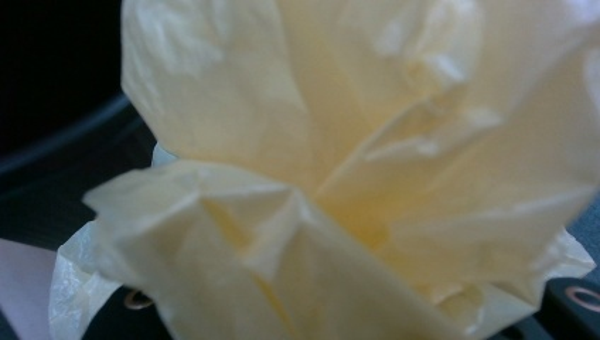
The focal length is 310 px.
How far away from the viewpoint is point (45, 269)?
0.35 meters

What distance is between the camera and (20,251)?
0.35 m
